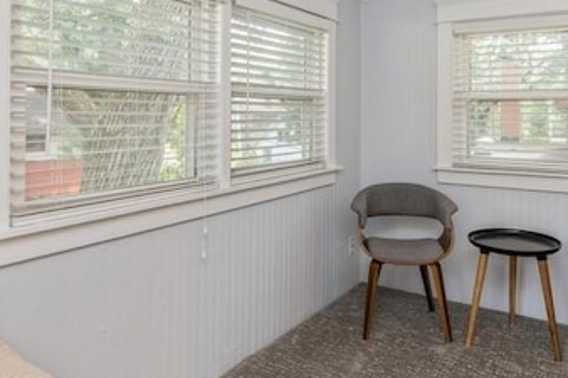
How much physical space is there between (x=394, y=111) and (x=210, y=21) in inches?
63.0

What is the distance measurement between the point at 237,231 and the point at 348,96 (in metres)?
1.38

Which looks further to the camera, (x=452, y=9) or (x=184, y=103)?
(x=452, y=9)

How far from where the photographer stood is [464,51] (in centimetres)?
309

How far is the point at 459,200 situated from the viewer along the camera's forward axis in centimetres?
321

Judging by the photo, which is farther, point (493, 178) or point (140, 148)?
point (493, 178)

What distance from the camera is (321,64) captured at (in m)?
3.08

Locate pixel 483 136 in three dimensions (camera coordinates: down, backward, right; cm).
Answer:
(-34, -312, 128)

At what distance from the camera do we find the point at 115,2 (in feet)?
6.08

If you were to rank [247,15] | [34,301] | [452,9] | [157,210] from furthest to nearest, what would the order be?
[452,9] → [247,15] → [157,210] → [34,301]

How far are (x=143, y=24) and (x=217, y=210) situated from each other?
0.88 meters

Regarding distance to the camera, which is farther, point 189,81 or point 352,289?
point 352,289

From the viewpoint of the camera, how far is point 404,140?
11.0ft

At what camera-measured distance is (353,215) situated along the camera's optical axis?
3482mm

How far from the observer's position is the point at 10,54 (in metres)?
1.57

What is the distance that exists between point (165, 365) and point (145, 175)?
0.78 metres

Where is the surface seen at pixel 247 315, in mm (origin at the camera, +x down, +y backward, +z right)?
(609, -2593, -172)

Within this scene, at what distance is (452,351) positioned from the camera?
2.65 meters

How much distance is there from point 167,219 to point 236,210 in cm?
43

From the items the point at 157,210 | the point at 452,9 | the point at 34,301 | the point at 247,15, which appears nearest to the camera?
the point at 34,301

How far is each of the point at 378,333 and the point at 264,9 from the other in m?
1.87

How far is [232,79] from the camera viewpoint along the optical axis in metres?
2.43

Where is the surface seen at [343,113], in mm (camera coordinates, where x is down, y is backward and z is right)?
(-518, -3309, 406)
